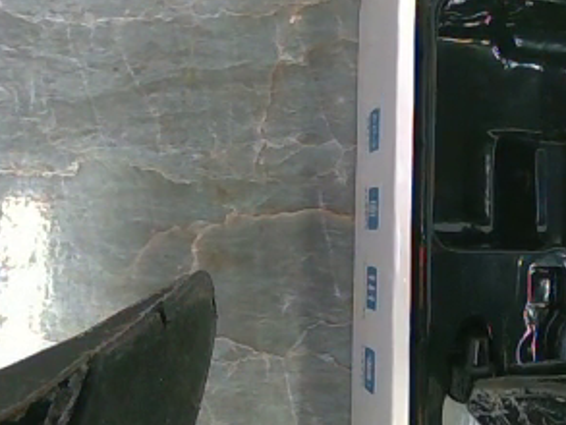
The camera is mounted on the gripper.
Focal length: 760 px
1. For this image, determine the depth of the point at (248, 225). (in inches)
11.9 in
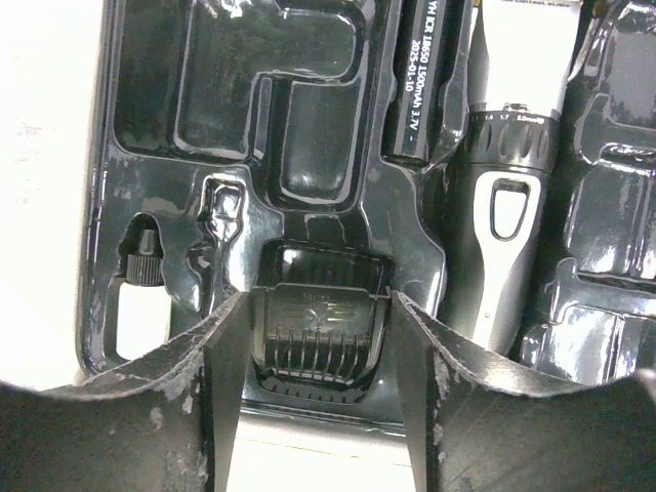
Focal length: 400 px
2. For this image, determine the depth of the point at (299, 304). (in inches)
6.2 in
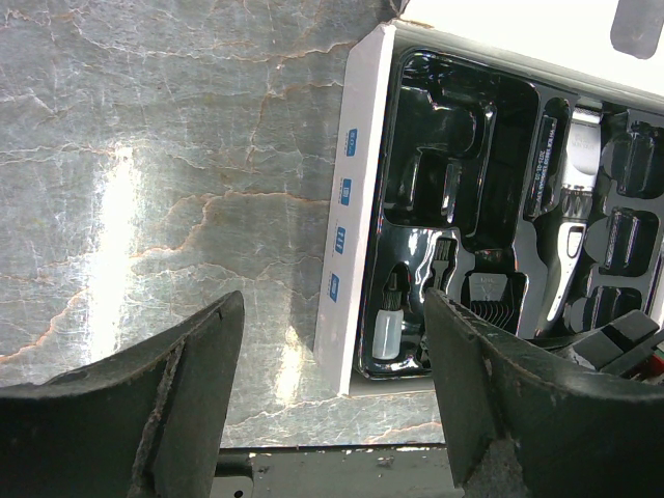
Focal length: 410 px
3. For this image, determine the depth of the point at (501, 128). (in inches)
10.9 in
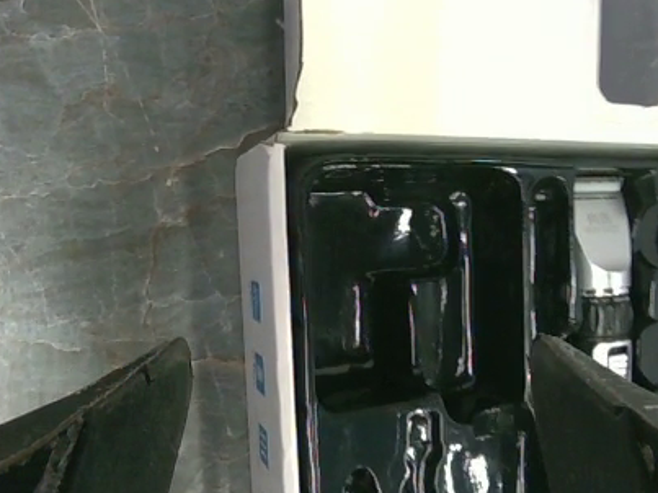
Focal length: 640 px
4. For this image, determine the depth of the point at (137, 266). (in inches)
10.6 in
